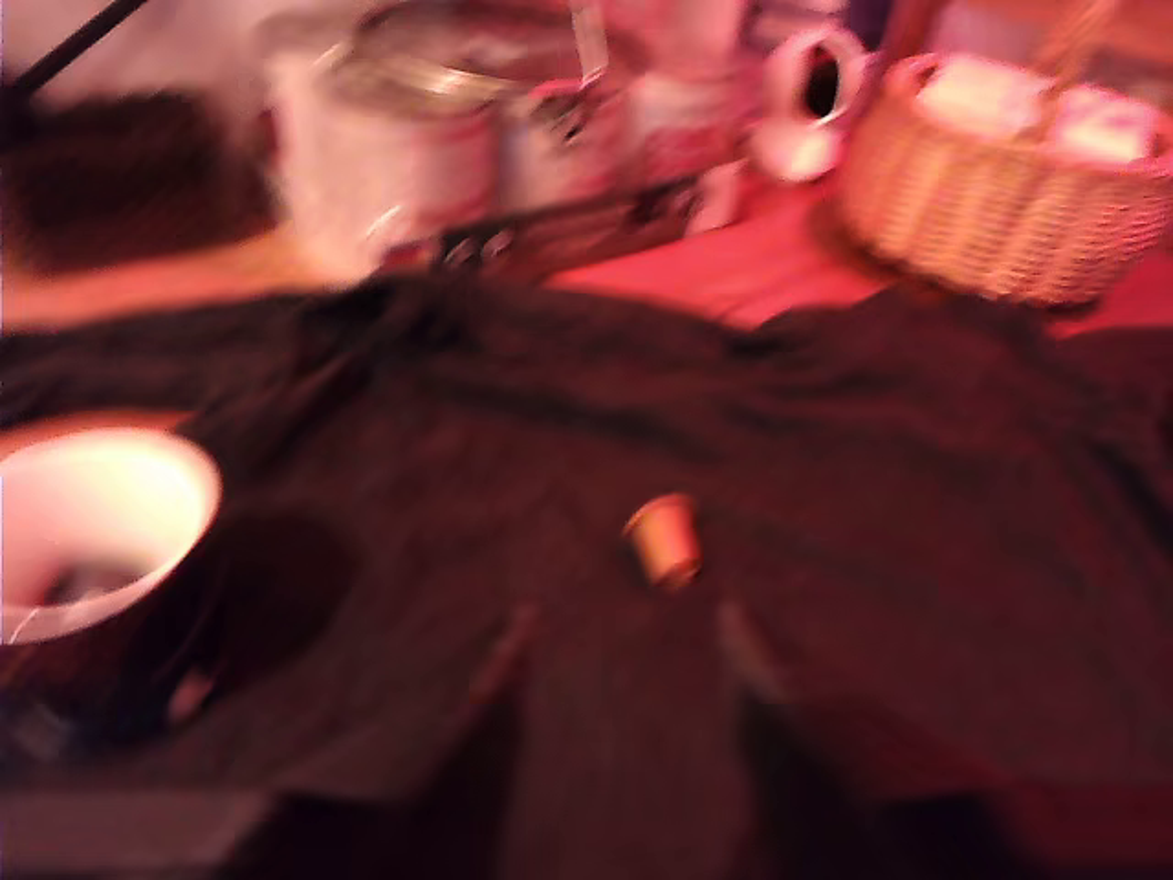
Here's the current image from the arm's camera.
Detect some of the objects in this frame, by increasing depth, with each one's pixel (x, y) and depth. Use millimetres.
white bucket: [136, 499]; 295 mm
small orange cup: [662, 534]; 367 mm
black cloth: [959, 510]; 406 mm
metal paint can: [396, 164]; 466 mm
metal paint can: [576, 153]; 532 mm
wicker basket: [1019, 219]; 557 mm
metal paint can: [682, 125]; 575 mm

